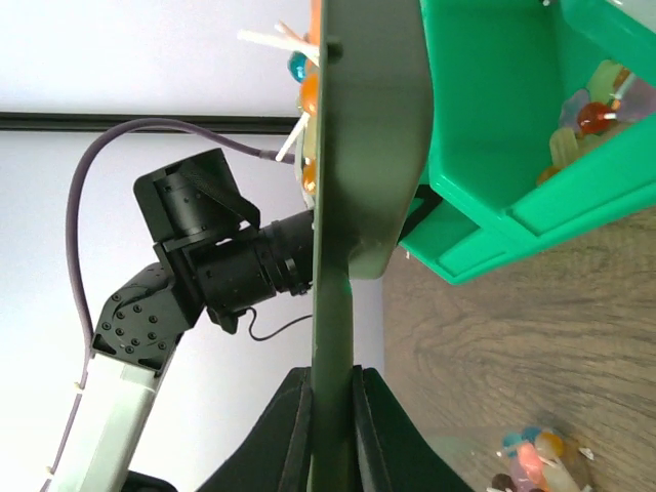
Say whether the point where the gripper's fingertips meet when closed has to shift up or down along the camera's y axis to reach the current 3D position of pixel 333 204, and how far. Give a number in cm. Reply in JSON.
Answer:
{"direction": "up", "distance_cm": 4.4}

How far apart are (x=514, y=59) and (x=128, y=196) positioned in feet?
2.518

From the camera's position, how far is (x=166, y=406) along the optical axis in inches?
29.72

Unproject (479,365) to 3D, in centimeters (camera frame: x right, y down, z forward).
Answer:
(13.4, 10.5, 34.8)

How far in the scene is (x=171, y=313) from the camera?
11.55 inches

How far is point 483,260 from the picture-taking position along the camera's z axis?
0.824 feet

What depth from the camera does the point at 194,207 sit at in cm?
29.0

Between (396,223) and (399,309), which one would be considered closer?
(396,223)

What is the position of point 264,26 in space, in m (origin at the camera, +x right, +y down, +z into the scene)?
(-0.088, -0.318, 0.574)

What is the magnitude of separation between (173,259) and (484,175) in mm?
224

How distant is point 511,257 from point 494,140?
0.217ft

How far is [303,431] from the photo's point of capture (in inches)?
2.52

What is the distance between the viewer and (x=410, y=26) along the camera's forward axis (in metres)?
0.086

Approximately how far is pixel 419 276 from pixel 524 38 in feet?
1.116

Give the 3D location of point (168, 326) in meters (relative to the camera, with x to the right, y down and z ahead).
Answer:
(-0.117, 0.060, 0.297)

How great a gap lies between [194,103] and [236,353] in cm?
49.4

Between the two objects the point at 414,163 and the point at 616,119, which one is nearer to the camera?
the point at 414,163

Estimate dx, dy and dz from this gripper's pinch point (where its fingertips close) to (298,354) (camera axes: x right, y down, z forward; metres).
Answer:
(-0.055, 0.178, 0.689)

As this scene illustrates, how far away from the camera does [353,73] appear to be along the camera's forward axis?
7.9 cm

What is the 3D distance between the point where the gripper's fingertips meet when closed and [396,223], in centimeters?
4.3

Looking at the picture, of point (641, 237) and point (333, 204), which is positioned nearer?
point (333, 204)

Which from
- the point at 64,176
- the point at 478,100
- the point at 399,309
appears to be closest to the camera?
the point at 478,100

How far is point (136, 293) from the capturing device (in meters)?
0.298

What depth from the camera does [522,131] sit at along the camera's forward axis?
0.222 meters

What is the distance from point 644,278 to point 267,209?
700 millimetres

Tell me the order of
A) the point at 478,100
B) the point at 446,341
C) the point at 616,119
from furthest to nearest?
the point at 446,341 > the point at 478,100 > the point at 616,119

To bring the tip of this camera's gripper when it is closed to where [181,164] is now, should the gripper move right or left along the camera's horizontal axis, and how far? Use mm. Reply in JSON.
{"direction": "left", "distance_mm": 103}
